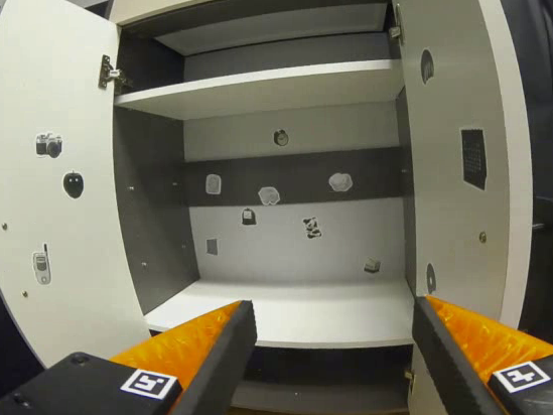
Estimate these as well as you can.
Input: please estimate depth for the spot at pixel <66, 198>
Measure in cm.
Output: 39.4 cm, roughly.
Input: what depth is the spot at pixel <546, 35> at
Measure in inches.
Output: Roughly 25.8 in.
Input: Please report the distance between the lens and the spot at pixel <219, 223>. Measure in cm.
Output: Somewhere near 77.9 cm.
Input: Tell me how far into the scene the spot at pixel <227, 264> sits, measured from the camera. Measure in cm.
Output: That's 79.6 cm.
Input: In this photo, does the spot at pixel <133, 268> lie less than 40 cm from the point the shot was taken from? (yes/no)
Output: No.
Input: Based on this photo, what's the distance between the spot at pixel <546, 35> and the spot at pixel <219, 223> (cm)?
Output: roughly 125.6 cm
